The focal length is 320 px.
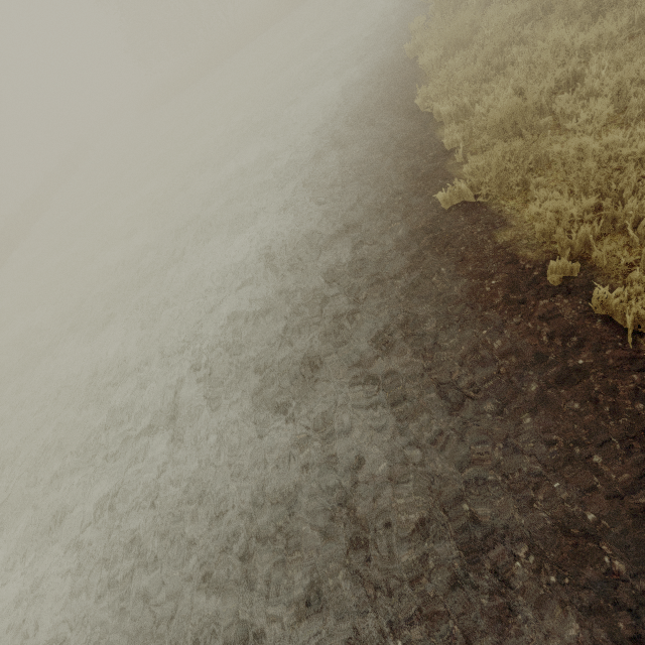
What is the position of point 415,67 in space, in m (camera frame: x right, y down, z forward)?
(2.35, -6.43, 8.12)

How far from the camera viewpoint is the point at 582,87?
484 centimetres

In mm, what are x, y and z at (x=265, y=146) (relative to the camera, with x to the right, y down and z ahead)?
(-1873, -5785, 10609)

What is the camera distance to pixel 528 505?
2.62m

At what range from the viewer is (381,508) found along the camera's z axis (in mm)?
3146

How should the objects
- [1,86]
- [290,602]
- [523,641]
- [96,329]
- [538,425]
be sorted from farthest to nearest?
[1,86] > [96,329] > [290,602] > [538,425] > [523,641]

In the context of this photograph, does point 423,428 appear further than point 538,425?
Yes

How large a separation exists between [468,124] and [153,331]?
7.61 metres

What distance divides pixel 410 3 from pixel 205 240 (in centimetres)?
1105

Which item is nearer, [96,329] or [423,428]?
[423,428]

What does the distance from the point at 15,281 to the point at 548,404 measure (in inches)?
1040

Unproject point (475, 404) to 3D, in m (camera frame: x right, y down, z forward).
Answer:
(1.53, 0.82, 3.22)

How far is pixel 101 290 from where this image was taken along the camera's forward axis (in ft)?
35.9

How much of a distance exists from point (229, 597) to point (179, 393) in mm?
3225

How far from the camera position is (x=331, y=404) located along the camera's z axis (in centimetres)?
405

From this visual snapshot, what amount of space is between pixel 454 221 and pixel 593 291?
2012mm

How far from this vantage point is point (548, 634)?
222 centimetres

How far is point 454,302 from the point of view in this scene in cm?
395

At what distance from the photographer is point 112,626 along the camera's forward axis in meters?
3.89

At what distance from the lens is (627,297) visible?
295 centimetres

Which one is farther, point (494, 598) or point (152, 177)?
point (152, 177)

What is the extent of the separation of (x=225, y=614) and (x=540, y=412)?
3.73 metres

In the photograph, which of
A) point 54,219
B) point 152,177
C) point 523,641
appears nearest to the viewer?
point 523,641
